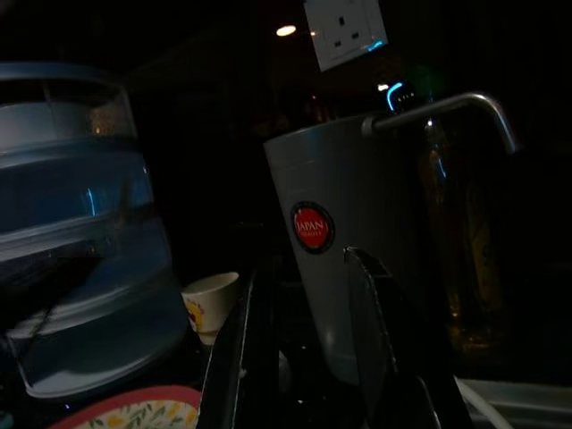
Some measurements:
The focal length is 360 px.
Q: please estimate depth for pixel (389,202)
A: 0.301 m.
Q: Pixel (61,130) or pixel (331,278), which one's closer?
A: Pixel (331,278).
Q: Figure out whether pixel (325,252) or pixel (149,394) is nearer the camera.
A: Pixel (325,252).
Q: Judge whether pixel (381,240) lies more than 0.13 m away from the camera.
A: Yes.
Q: What distance separates pixel (330,57) from the camera?
A: 0.435 m.
